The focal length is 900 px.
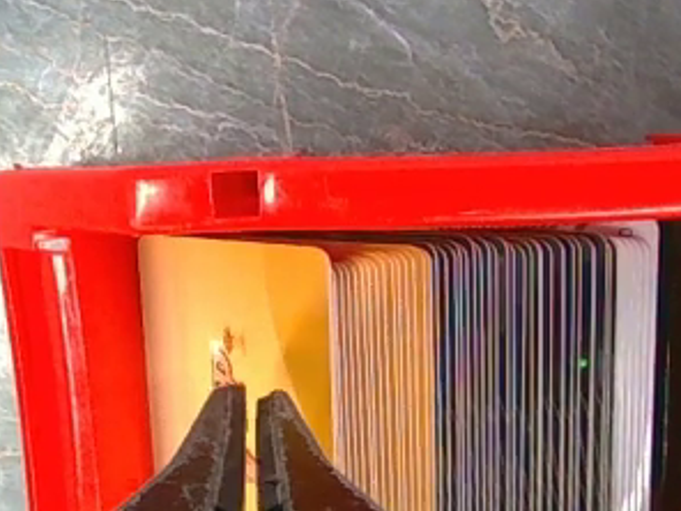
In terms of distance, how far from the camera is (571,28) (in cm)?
20.7

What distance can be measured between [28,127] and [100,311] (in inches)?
2.38

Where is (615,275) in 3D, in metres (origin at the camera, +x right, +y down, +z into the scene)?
(0.045, 0.003, 0.154)

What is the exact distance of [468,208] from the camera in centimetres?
11.4

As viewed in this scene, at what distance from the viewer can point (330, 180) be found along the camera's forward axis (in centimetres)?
11.3

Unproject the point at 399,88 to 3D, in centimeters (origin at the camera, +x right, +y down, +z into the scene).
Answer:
(1.3, -3.7, 20.8)

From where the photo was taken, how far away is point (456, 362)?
150mm

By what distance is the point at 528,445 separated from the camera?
0.153 m

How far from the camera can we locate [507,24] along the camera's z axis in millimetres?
207

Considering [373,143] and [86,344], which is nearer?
[86,344]

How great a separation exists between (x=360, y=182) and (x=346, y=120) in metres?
0.098

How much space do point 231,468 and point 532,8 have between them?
139 mm

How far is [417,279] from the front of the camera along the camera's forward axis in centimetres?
14.7

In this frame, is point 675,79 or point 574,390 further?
point 675,79

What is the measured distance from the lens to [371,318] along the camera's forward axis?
14.7cm

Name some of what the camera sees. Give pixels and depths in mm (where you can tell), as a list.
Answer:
- small red bin (447, 180)
- credit cards (495, 392): 151 mm
- yellow card (217, 325): 166 mm

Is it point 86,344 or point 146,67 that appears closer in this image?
point 86,344

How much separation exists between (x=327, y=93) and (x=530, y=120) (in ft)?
0.151
